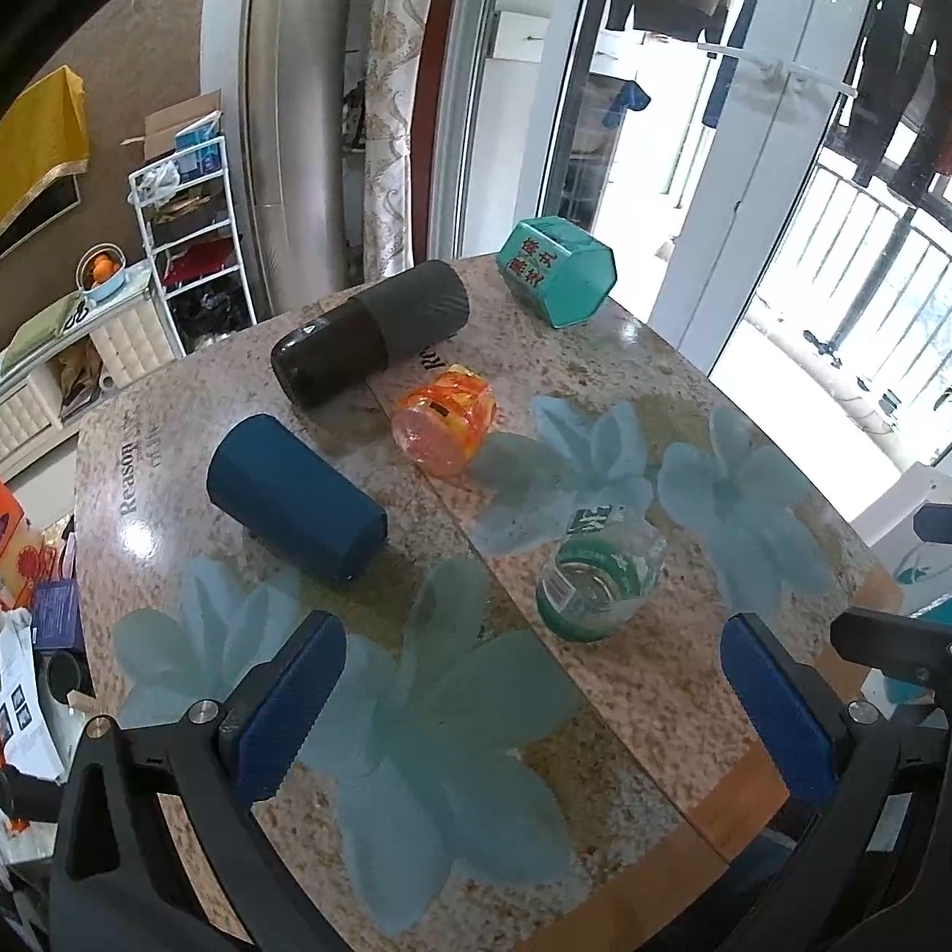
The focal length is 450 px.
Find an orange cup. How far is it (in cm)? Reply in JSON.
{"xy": [444, 423], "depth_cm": 29.4}
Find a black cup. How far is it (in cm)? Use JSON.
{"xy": [370, 334], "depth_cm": 33.8}
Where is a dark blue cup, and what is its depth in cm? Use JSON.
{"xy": [295, 500], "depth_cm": 24.1}
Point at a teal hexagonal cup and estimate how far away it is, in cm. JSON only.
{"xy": [559, 269], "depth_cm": 40.9}
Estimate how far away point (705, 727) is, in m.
0.262
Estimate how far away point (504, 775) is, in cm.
22.9
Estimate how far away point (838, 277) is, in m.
1.790
